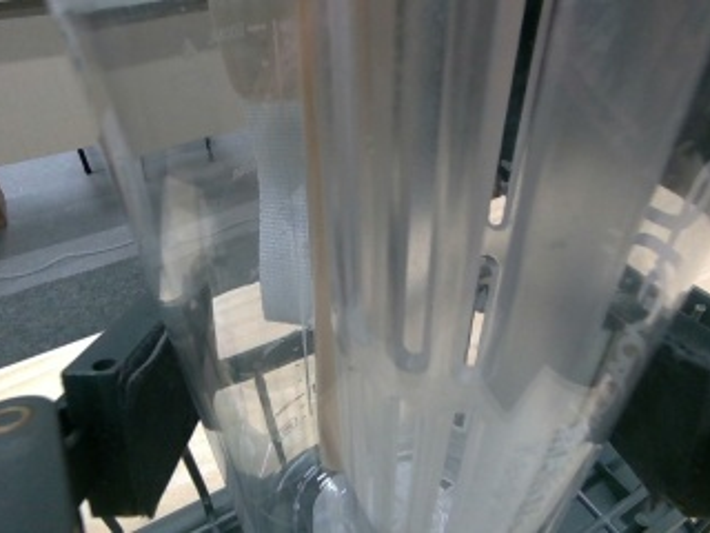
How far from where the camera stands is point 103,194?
1802mm

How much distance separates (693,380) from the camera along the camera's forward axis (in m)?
0.068

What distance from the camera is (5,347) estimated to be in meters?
1.192

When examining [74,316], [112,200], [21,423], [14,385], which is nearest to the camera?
[21,423]

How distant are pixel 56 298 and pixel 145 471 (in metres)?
1.502

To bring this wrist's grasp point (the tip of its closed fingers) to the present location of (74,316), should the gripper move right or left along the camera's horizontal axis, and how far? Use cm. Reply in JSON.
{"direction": "left", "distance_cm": 76.7}

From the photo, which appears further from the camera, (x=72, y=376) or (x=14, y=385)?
(x=14, y=385)

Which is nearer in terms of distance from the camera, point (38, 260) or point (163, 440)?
point (163, 440)

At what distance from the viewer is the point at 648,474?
3.01 inches

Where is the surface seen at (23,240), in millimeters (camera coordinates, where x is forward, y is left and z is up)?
(1553, 1092, 84)

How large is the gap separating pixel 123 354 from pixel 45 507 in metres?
0.025

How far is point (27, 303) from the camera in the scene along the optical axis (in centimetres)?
131.7

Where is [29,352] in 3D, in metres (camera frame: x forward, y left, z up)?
(1.182, 0.814, -0.214)

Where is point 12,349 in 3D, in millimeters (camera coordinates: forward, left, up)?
(1185, 861, -209)

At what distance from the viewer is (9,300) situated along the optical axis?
1.326m

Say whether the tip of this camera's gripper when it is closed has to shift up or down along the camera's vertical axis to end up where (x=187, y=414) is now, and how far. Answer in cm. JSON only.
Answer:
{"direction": "down", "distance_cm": 2.0}

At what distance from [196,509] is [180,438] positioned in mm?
109

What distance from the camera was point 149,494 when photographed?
7.3 centimetres

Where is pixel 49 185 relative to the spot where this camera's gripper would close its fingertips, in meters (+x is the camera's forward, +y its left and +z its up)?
(1.740, 1.205, 0.324)

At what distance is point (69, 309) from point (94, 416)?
56.90 inches

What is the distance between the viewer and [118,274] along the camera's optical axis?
142.1 centimetres

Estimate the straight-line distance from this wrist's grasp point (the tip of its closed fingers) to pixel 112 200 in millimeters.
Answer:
1901

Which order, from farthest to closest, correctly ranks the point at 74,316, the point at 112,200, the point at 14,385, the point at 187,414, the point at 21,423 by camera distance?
the point at 112,200, the point at 74,316, the point at 14,385, the point at 187,414, the point at 21,423

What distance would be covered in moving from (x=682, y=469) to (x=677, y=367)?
1.5 cm

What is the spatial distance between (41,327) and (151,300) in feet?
4.645

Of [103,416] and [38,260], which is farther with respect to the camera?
[38,260]

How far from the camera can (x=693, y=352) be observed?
6.9 cm
